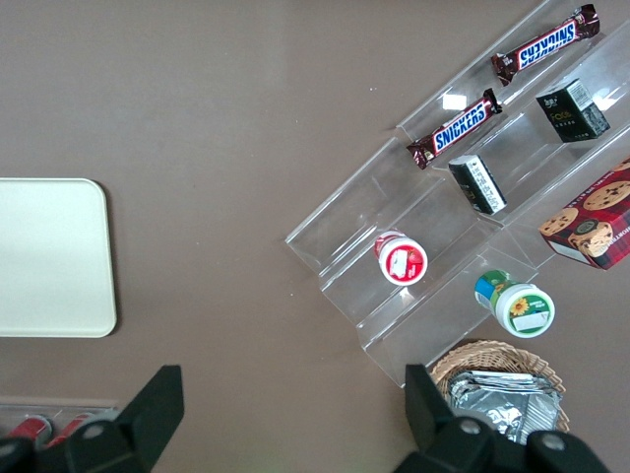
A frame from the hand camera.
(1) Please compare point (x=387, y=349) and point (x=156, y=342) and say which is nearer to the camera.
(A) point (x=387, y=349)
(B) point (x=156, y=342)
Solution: (A) point (x=387, y=349)
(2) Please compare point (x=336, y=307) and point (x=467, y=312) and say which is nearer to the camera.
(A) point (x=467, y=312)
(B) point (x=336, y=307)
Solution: (A) point (x=467, y=312)
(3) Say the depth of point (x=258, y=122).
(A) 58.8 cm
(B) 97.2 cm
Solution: (A) 58.8 cm
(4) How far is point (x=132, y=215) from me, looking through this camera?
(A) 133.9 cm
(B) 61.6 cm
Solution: (B) 61.6 cm
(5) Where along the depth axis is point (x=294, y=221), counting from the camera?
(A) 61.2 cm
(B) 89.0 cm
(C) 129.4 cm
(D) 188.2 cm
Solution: (A) 61.2 cm
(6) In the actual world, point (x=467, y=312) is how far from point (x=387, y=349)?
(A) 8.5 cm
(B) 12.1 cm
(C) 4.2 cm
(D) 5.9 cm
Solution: (B) 12.1 cm
